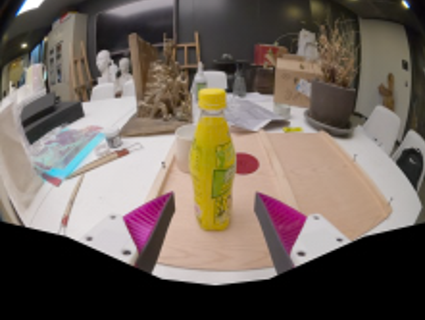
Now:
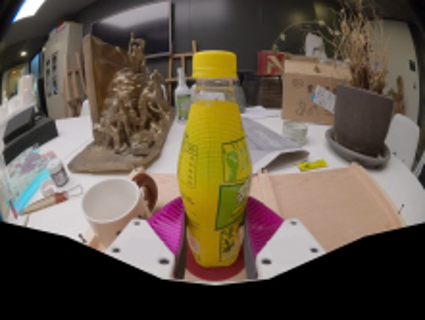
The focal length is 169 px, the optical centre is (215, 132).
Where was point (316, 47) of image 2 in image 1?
[308, 42]
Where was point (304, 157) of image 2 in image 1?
[287, 124]
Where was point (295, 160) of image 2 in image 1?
[281, 126]
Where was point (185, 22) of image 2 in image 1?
[189, 14]
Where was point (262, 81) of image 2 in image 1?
[258, 71]
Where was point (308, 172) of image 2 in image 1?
[289, 133]
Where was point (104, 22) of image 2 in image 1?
[110, 12]
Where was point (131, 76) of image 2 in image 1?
[167, 67]
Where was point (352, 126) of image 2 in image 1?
[320, 106]
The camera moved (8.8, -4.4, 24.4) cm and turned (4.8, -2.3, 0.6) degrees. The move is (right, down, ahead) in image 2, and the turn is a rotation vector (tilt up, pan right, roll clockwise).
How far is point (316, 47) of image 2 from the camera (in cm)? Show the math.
Same point in image 1: (308, 42)
Lens distortion: too large to triangulate
Depth ~ 167.2 cm
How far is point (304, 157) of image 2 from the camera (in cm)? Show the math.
Same point in image 1: (287, 124)
Lens distortion: too large to triangulate
Depth ~ 40.4 cm
